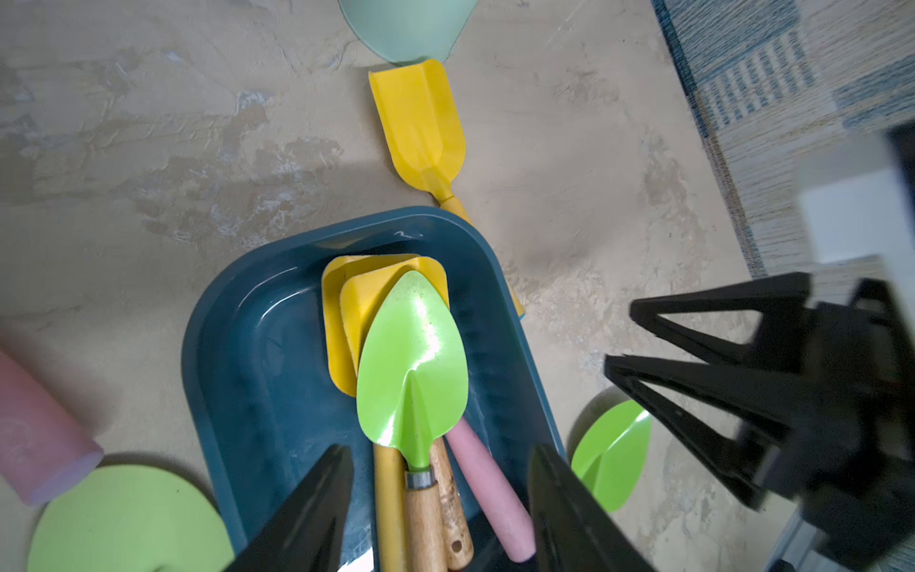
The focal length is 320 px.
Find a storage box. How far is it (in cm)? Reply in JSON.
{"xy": [267, 357], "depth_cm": 19.3}
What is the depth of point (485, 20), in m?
0.31
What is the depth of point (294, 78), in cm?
22.7
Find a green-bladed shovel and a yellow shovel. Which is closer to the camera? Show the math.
Green-bladed shovel: pixel (413, 357), depth ≈ 18.9 cm
Yellow shovel: pixel (421, 129), depth ≈ 25.0 cm
Comparison: 18.9 < 25.0
Closer to the camera: green-bladed shovel
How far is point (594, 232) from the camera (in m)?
0.32
